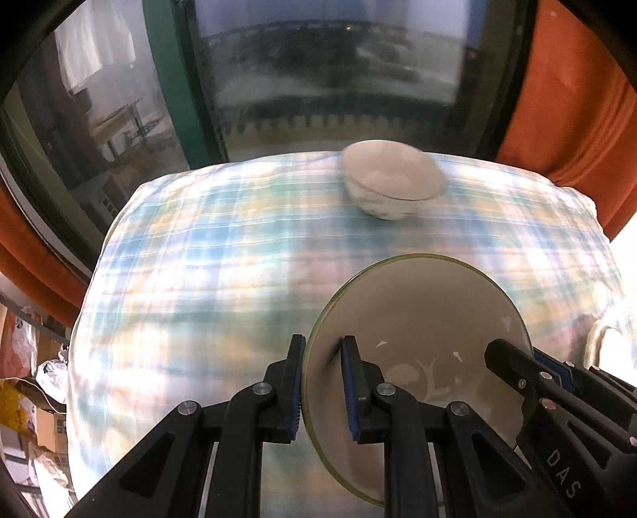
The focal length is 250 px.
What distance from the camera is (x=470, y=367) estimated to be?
0.403 feet

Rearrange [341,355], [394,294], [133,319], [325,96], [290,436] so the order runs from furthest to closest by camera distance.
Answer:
1. [325,96]
2. [133,319]
3. [394,294]
4. [341,355]
5. [290,436]

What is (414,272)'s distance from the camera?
124 mm

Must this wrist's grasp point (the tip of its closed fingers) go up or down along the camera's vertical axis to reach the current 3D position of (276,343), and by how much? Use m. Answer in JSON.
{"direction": "down", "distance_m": 0.025}

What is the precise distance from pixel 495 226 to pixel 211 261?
39.6 cm

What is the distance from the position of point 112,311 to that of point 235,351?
7.54 inches

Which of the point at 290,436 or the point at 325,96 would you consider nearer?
the point at 290,436

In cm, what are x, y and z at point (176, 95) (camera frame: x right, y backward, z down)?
(-28.6, -31.6, -36.0)

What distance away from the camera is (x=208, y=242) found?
277 mm

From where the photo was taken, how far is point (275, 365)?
9.2 cm

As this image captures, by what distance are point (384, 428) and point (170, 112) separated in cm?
58.1

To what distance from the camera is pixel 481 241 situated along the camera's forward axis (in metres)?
0.281

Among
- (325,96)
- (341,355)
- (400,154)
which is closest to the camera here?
(341,355)

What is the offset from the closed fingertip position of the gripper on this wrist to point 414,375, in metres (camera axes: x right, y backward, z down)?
(0.059, -0.008, 0.027)

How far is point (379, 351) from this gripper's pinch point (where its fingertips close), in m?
0.035

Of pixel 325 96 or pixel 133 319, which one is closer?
pixel 133 319

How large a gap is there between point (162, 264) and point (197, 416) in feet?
0.875

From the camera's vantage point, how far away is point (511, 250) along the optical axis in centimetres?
27.4

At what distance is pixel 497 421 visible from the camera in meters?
0.089

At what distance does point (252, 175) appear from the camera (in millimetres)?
341

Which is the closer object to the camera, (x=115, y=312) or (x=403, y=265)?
(x=403, y=265)

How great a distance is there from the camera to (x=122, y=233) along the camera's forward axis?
0.294 m

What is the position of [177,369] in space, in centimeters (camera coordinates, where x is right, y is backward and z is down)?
(-14.3, -20.0, 9.0)

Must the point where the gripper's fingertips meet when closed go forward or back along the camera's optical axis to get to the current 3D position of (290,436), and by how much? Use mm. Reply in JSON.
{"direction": "back", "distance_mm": 67}

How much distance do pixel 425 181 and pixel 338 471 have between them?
296 millimetres

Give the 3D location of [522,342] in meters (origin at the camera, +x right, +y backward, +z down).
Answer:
(0.111, -0.097, 0.036)
